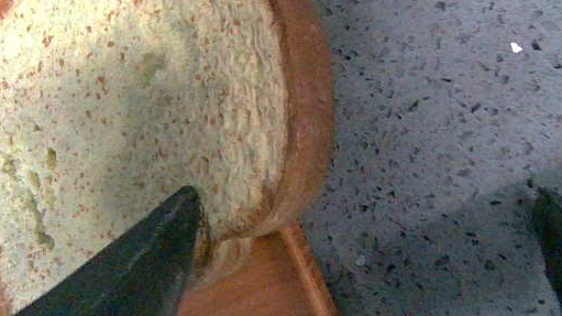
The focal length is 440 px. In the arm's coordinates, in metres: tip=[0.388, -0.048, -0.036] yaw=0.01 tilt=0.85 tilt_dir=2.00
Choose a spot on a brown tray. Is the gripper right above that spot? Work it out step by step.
Brown tray: at (271, 313)
Going straight down, the gripper lands at: (388, 202)
Error right in the picture ≈ -0.035 m
Error up in the picture ≈ -0.031 m
Picture right, in the arm's axes = (cos(yaw), sin(yaw)) = (cos(0.01), sin(0.01)) = (1.000, 0.010)
Picture up, in the arm's axes = (-sin(yaw), cos(yaw)) = (-0.010, 1.000)
Move = error right × picture right + error up × picture up = -0.035 × (1.000, 0.010) + (-0.031) × (-0.010, 1.000) = (-0.035, -0.031) m
Target = tip + move = (0.388, -0.048) + (-0.035, -0.031) = (0.353, -0.079) m
Distance to move = √((-0.035)² + (-0.031)²) = 0.047 m
Lined up (within 0.02 m)? 0.047 ≥ 0.02, so no
